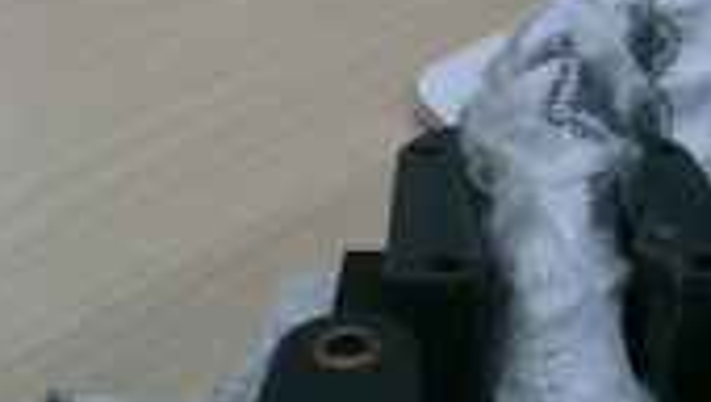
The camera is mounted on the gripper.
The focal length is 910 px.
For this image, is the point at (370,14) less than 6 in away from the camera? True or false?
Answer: false
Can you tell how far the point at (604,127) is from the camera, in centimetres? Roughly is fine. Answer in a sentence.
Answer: The camera sees the point at (604,127) at a depth of 10 cm.
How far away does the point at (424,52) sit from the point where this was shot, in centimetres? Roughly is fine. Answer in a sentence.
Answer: From where the picture was taken, the point at (424,52) is about 36 cm away.
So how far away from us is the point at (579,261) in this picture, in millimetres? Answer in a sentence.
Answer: The distance from the camera to the point at (579,261) is 87 mm.
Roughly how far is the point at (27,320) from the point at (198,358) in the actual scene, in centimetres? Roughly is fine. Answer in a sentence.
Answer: The vector from the point at (27,320) to the point at (198,358) has a length of 5 cm.
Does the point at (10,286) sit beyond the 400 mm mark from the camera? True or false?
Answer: false
